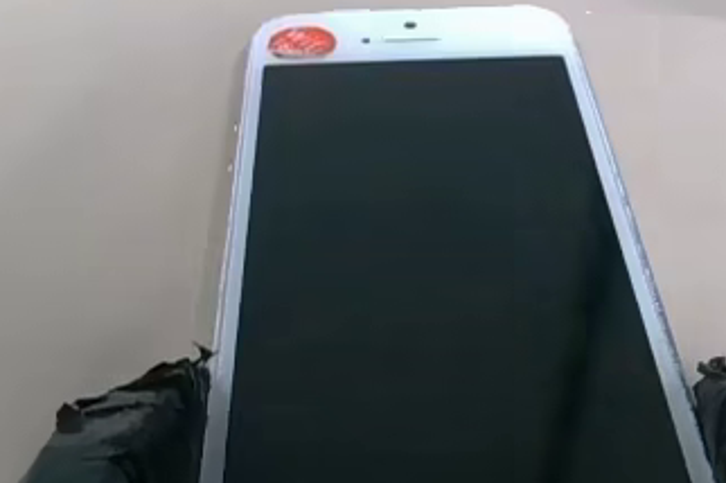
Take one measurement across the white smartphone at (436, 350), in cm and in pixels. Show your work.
Real size ~ 5.2 cm
Edges: (214, 356), (669, 344)
Apparent size = sqrt((669 - 214)**2 + (356 - 344)**2) = 455 px
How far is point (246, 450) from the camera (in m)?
0.093
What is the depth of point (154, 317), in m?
0.116
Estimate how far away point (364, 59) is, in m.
0.144
